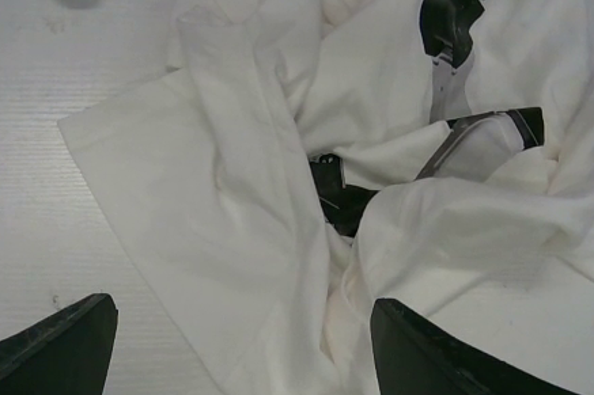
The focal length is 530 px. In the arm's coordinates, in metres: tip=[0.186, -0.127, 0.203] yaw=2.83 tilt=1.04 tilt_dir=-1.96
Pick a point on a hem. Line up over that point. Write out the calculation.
Hem: pixel (245, 327)
Spot straight below the gripper: (207, 319)
Offset right in the image: about 0.025 m
Offset up in the image: about -0.005 m
Image right, in the arm's axes = (cos(yaw), sin(yaw)) = (cos(2.83), sin(2.83)) = (-0.952, 0.307)
Image up, in the arm's axes = (-sin(yaw), cos(yaw)) = (-0.307, -0.952)
Move = offset right * image right + offset up * image up = 0.025 * (-0.952, 0.307) + (-0.005) * (-0.307, -0.952) = (-0.022, 0.012) m
New position = tip + move = (0.186, -0.127) + (-0.022, 0.012) = (0.164, -0.115) m
Distance to move = sqrt((-0.022)^2 + 0.012^2) = 0.025 m
Lined up to begin with (within 0.02 m)? 0.025 >= 0.02, so no
